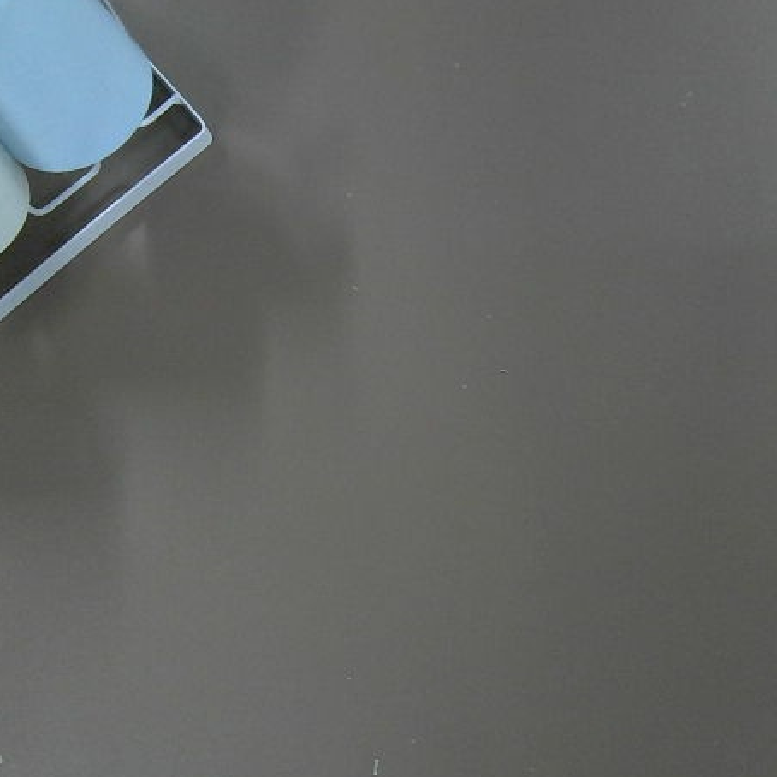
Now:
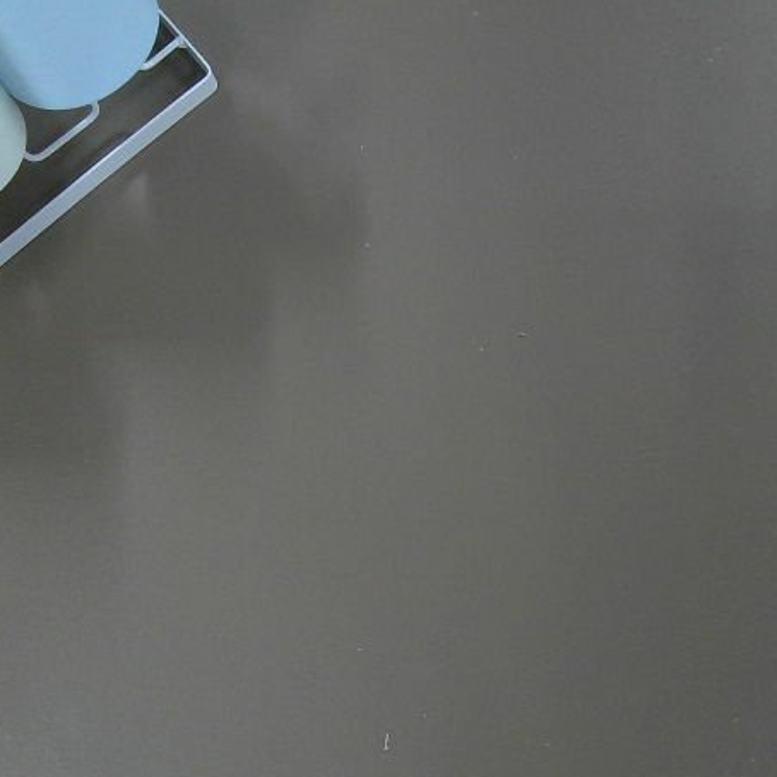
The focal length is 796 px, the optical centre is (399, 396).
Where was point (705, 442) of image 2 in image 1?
[683, 472]
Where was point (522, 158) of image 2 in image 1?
[503, 202]
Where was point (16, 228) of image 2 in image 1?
[22, 277]
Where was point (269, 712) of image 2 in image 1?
[266, 739]
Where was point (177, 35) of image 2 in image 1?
[173, 92]
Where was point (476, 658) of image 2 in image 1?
[464, 684]
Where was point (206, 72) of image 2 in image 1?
[201, 127]
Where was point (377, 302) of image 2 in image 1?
[365, 342]
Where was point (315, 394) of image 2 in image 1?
[307, 431]
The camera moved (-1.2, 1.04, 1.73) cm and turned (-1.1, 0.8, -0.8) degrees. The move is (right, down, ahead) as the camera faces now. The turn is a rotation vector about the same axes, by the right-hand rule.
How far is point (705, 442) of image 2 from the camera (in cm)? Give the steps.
In image 1: (683, 472)
Lens distortion: small
With the camera's turn undone = (683, 472) rotated by (1.1, -0.8, 0.8) degrees = (669, 460)
Shift in x = 669 - 705 = -36 px
Pixels from centre = 669 - 399 = 270 px
Depth = (focal length * move right - pixels from centre * move ahead) / shift = (796 * (-1.2) - 270 * 1.73) / (-36) = (-955.2 - 467.1) / (-36) = -1422.3 / (-36) = 39.5 cm
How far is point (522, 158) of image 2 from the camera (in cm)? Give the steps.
In image 1: (503, 202)
Lens distortion: small
With the camera's turn undone = (503, 202) rotated by (1.1, -0.8, 0.8) degrees = (495, 187)
Shift in y = 187 - 158 = 29 px
Pixels from centre = 187 - 396 = -209 px
Depth = (focal length * move down - pixels from centre * move ahead) / shift = (796 * 1.04 - (-209) * 1.73) / 29 = (827.84 - (-361.57)) / 29 = 1189.41 / 29 = 41.0 cm
